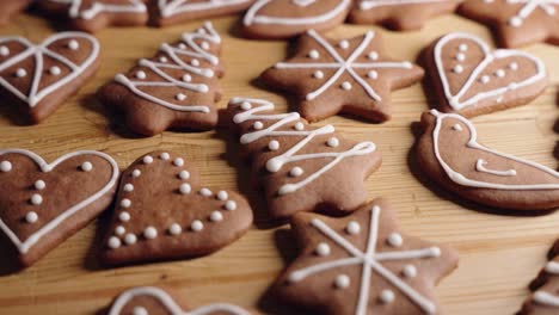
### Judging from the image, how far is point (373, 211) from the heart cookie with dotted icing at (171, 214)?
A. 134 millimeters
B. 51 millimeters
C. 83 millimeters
C.

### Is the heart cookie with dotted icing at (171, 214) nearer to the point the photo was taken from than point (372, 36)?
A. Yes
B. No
A.

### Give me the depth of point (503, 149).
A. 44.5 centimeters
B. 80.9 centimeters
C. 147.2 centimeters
A.

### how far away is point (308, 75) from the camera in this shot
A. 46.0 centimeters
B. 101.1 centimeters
A.

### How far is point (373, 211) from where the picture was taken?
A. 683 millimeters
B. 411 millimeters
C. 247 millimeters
B.

